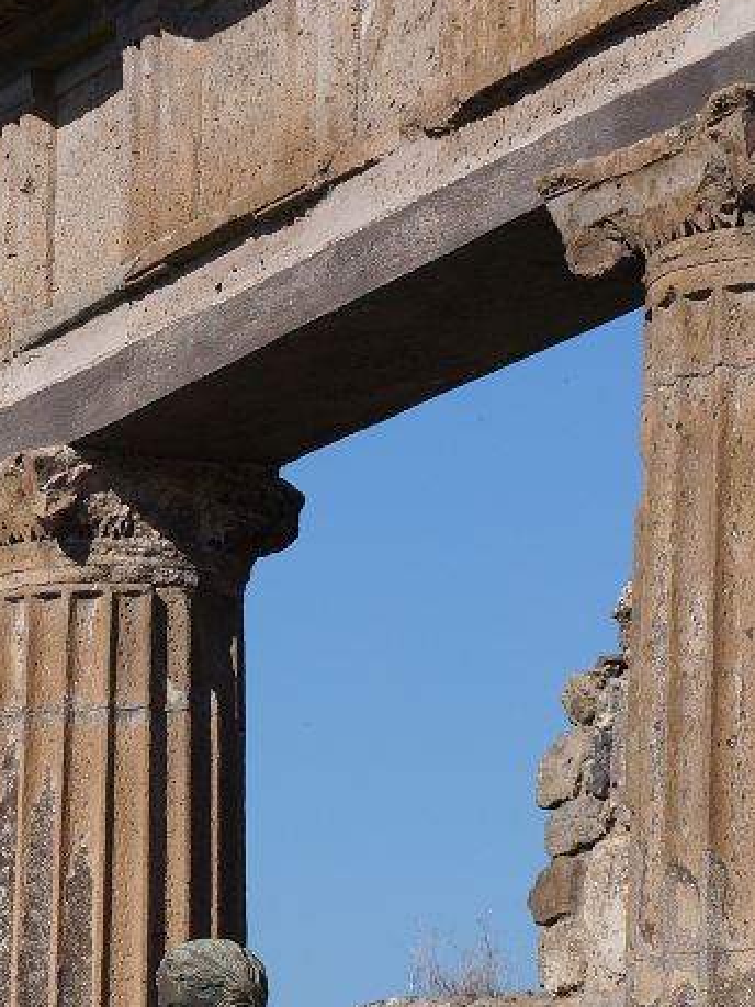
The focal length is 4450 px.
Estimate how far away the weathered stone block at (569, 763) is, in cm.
1562.5
